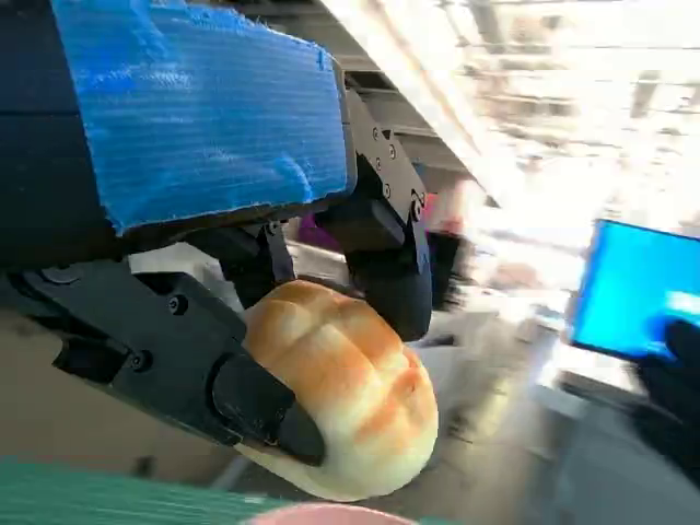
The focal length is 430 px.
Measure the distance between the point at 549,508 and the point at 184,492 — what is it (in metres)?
0.905

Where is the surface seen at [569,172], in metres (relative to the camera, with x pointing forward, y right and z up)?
(4.621, 2.391, 1.009)

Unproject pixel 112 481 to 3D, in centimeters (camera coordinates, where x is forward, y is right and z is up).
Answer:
(39.3, -21.9, -20.0)

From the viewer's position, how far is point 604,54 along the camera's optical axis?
10.986 feet

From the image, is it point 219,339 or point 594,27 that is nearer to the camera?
point 219,339

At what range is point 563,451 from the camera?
1.002 metres

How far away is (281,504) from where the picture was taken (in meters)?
0.428

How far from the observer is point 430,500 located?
1.837m

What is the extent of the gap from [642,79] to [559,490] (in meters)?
3.726

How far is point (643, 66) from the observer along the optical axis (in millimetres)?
3320

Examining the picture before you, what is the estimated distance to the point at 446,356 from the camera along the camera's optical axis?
2115mm

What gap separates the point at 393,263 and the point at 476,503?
214.7 centimetres

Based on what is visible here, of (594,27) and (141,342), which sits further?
(594,27)

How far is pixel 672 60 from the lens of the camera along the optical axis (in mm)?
3171

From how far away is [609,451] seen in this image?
94.0 centimetres

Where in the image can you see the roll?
(345,388)

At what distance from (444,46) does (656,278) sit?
3.385 meters

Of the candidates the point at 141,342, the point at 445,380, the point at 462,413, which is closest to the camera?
the point at 141,342
